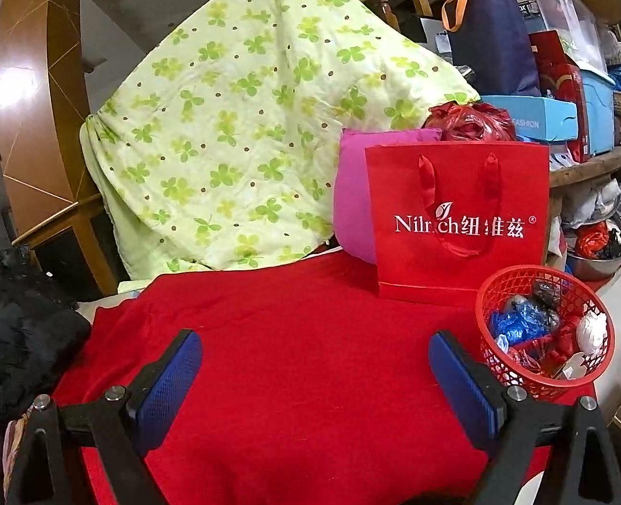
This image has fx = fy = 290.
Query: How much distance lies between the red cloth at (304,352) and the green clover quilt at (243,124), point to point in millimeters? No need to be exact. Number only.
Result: 900
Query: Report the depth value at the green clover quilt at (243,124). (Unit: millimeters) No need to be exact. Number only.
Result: 1053
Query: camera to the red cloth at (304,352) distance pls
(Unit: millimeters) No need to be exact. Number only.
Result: 550
